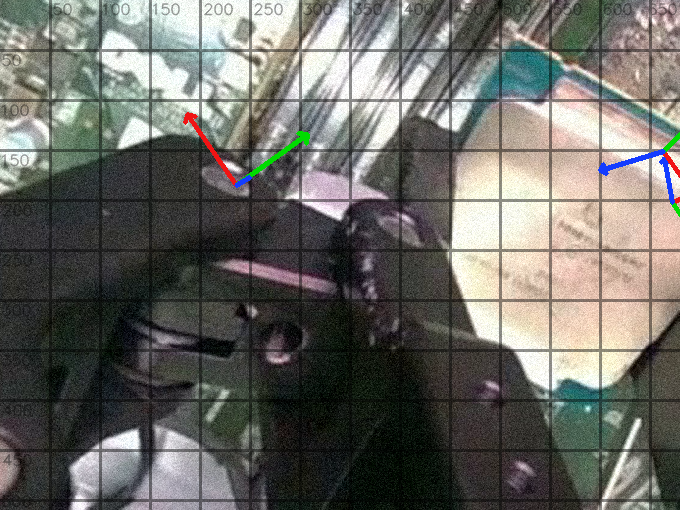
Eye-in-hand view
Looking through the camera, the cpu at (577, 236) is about 14.0 cm away.
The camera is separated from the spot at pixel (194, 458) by 29.8 cm.
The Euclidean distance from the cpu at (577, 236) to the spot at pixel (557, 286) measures 0.9 cm.
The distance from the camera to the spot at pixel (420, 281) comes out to 10.4 cm.
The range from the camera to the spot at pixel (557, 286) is 14.5 cm.
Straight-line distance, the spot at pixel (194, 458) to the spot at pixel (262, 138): 12.0 cm.
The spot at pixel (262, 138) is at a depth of 22.1 cm.
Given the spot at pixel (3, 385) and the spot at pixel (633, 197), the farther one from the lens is the spot at pixel (633, 197).
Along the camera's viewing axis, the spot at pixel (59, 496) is 6.6 cm out.
